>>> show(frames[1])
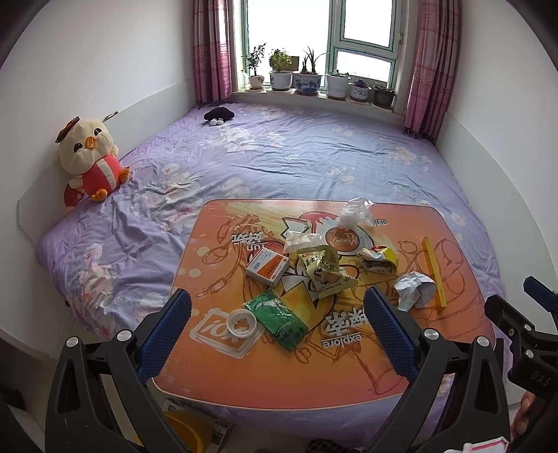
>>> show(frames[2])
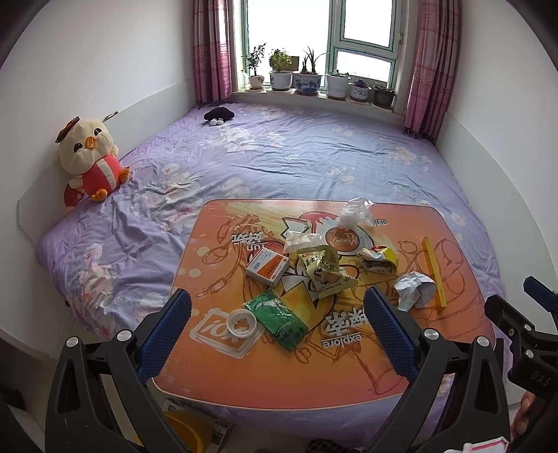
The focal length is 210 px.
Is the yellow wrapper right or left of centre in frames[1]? right
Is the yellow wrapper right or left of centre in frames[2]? right
